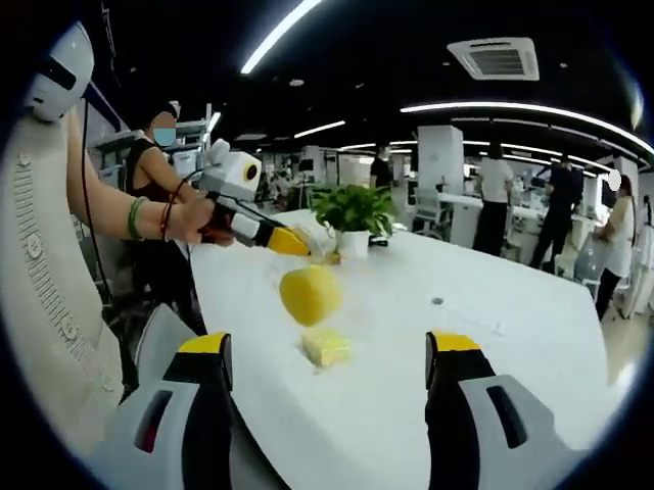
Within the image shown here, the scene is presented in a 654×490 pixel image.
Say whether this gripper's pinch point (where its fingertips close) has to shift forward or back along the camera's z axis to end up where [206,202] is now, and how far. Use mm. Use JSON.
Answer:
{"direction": "forward", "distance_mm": 118}

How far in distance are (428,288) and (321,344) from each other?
0.44 m

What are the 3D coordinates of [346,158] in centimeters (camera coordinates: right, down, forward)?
(50.8, -235.7, 579.5)

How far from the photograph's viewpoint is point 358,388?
1.118ft

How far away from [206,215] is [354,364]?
393 millimetres

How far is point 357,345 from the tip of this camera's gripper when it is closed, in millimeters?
381

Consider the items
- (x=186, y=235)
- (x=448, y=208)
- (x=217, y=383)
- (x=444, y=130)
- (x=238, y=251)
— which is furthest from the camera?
(x=444, y=130)

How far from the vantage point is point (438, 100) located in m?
3.07

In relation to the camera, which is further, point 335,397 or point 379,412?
point 335,397

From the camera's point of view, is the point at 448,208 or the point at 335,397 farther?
the point at 448,208

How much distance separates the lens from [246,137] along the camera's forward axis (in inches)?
211.77

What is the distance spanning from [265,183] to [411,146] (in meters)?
4.26

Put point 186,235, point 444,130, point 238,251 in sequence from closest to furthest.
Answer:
point 186,235 → point 238,251 → point 444,130

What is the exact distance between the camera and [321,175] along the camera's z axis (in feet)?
19.87

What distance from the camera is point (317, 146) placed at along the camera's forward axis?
579.8 cm

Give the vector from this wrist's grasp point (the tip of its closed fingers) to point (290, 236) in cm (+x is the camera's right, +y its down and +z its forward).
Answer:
(-5.6, -6.2, 12.0)

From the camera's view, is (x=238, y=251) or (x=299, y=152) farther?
(x=299, y=152)

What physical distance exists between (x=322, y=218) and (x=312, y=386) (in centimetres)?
73.4

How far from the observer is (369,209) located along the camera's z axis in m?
0.85

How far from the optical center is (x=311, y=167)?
19.590 feet

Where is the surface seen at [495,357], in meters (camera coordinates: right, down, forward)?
(0.389, 0.272, 0.336)

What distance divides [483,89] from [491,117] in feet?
6.12

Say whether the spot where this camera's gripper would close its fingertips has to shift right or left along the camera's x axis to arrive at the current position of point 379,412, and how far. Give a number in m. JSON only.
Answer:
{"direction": "right", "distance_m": 0.077}

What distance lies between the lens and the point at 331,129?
5.52m

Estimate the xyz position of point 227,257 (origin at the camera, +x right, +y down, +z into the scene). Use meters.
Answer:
(-0.503, 0.080, 0.983)

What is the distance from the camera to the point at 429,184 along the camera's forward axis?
4.92 m

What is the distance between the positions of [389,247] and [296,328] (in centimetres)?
70.0
